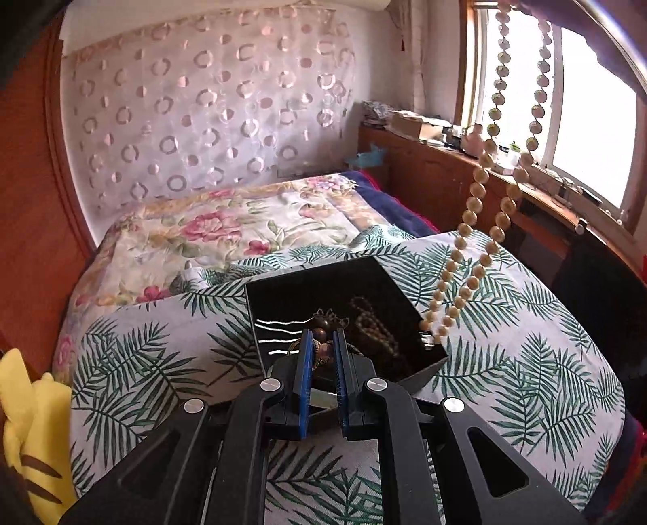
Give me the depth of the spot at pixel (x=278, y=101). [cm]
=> Approx. 155.4cm
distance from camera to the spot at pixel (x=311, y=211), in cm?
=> Approx. 106.2cm
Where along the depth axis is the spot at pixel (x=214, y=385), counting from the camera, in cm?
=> Approx. 19.2cm
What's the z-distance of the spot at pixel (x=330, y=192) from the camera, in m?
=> Approx. 1.221m
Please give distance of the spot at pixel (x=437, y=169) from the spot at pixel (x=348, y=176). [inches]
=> Approx. 23.1in
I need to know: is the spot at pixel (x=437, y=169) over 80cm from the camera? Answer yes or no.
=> Yes
